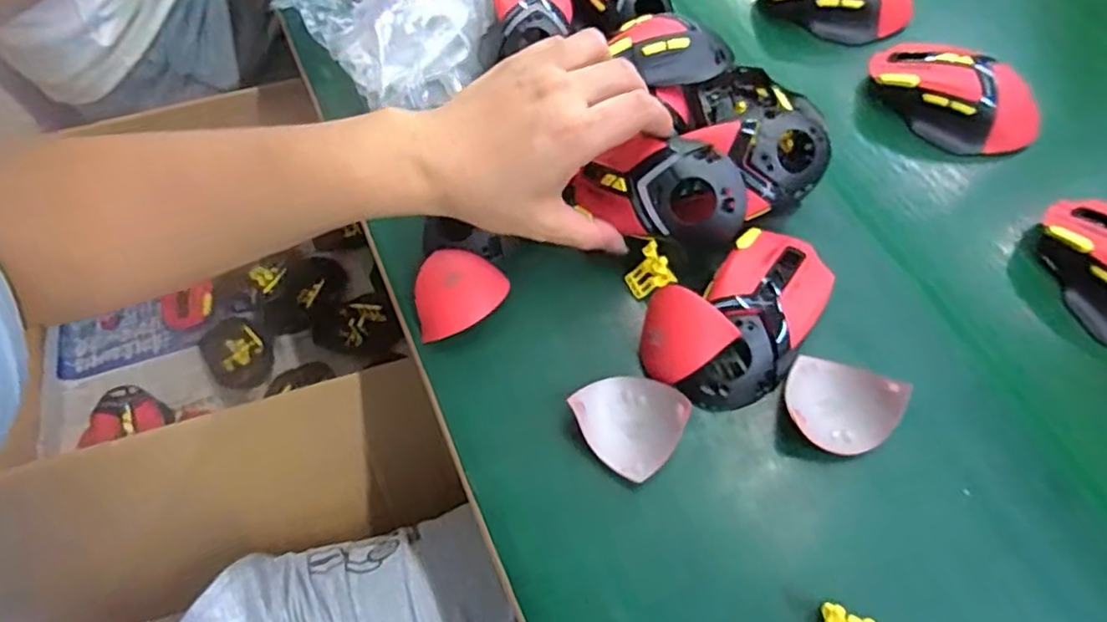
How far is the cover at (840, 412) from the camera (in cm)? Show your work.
Opposite edges: (783, 387), (897, 426)
Actual span ≈ 6.7 cm
Span in pixels = √((897 - 783)² + (426 - 387)²) = 120 px
Focal length ≈ 650 px
Depth = focal length × actual span / span in pixels = 650 × 6.7 / 120 = 36.3 cm
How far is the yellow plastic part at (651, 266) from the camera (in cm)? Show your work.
Opposite edges: (649, 239), (672, 284)
Actual span ≈ 3.1 cm
Span in pixels = √((672 - 649)² + (284 - 239)²) = 51 px
Depth = focal length × actual span / span in pixels = 650 × 3.1 / 51 = 39.5 cm
